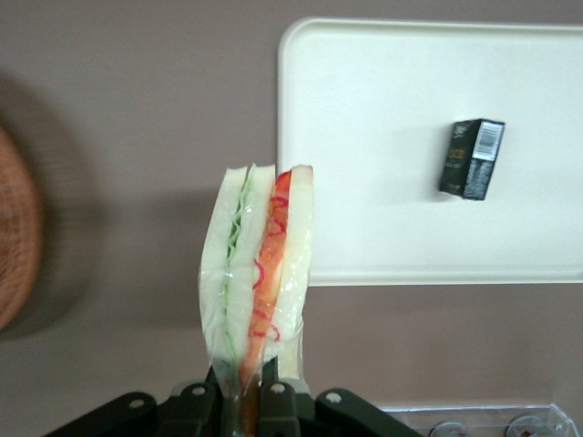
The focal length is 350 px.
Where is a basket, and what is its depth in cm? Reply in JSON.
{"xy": [14, 237], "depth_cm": 34.4}
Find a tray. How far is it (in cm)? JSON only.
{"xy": [364, 137], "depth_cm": 36.5}
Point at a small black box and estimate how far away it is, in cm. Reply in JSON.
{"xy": [471, 157], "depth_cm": 31.4}
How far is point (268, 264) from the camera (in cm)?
14.7
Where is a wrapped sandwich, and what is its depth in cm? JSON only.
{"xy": [260, 264], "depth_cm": 14.7}
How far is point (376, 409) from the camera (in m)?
0.103
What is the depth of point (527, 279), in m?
0.408
